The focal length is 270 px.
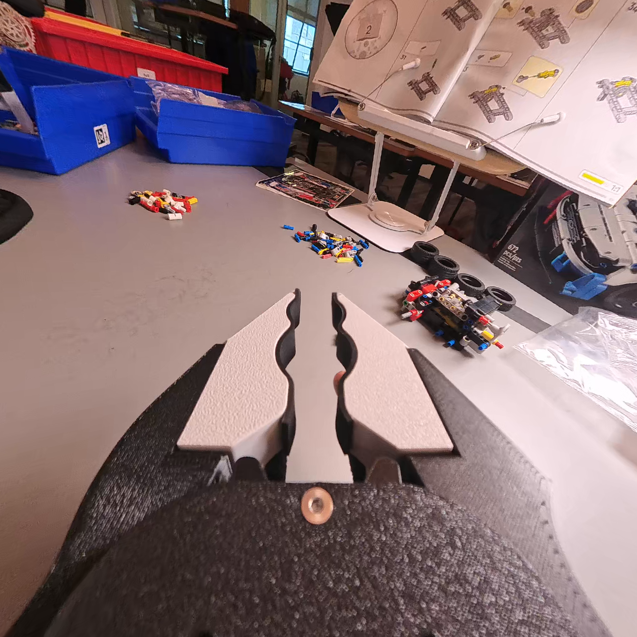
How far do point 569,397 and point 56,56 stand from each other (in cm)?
106.1

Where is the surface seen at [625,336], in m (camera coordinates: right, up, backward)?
(0.348, -0.021, -0.303)

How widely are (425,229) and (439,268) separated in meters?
0.152

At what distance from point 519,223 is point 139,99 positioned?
0.792 metres

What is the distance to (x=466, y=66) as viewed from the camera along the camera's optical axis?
1.180ft

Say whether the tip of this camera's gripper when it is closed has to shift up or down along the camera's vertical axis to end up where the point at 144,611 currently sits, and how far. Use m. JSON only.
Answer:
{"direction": "down", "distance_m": 0.056}

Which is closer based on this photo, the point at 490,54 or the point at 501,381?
the point at 501,381

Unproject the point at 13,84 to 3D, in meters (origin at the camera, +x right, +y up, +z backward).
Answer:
(-0.563, 0.432, -0.493)

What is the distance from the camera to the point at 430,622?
38 millimetres

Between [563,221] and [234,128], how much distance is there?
0.605m

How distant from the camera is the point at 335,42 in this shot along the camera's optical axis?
45.0cm

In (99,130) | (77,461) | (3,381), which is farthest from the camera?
(99,130)

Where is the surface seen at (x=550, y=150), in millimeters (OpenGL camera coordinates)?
(286, 207, -329)

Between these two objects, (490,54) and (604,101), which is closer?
(604,101)

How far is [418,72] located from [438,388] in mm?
505

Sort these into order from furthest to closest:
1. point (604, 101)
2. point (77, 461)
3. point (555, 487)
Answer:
point (604, 101) > point (555, 487) > point (77, 461)

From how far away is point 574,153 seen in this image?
32.2cm

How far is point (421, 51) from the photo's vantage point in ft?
1.279

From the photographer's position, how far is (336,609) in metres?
0.039

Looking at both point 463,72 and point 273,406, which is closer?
point 273,406

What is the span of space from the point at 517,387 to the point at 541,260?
28.6 centimetres

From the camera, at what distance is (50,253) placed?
0.878 ft

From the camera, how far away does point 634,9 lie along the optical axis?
0.939 feet

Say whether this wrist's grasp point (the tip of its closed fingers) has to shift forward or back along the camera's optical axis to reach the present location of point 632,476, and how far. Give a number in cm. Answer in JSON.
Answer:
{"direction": "forward", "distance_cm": 7.2}

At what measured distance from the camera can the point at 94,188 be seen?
385 millimetres

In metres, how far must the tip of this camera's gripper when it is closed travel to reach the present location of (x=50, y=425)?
0.180

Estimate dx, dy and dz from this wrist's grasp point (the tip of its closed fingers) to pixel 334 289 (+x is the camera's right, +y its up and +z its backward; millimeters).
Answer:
(20, 21, -178)
